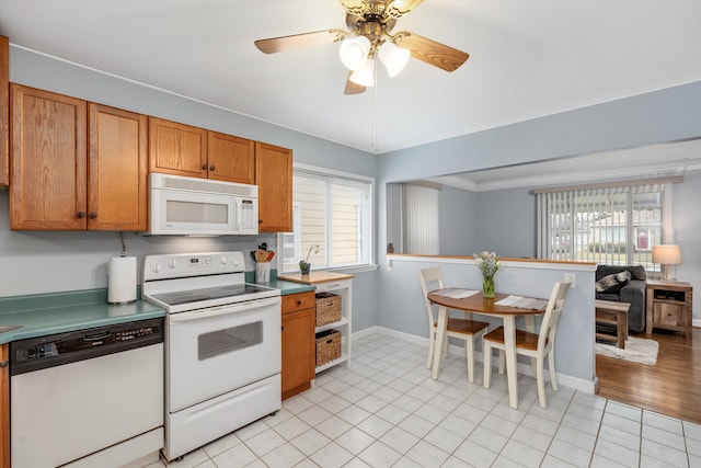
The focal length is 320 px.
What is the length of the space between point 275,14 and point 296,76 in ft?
2.05

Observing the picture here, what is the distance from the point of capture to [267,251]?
309 cm

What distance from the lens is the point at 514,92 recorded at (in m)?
2.54

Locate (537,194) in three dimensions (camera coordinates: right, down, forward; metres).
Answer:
(3.54, -0.75, 6.12)

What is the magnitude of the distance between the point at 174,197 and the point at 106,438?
1.47 metres

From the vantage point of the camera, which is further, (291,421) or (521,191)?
(521,191)

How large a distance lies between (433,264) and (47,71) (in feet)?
12.3

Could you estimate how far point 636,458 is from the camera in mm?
1964

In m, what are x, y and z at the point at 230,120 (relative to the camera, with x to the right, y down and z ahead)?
(-1.11, -1.05, 2.99)

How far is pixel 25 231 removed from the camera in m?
2.02

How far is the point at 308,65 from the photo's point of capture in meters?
2.17

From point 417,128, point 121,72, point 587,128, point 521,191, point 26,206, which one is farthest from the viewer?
point 521,191

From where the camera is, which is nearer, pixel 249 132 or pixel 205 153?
pixel 205 153

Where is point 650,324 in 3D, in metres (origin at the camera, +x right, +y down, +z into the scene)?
(4.10, 1.24, 4.42)

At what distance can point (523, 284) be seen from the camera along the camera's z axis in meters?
3.21

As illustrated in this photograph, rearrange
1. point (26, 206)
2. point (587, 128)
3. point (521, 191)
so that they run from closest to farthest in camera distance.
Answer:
1. point (26, 206)
2. point (587, 128)
3. point (521, 191)

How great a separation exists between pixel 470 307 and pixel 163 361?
2.29m

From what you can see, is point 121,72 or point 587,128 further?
point 587,128

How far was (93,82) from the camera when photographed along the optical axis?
226 centimetres

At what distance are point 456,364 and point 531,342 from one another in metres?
0.95

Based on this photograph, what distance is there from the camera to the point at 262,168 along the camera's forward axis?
9.37 ft

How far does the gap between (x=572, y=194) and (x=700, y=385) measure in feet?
11.8

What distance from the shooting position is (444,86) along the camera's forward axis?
245cm
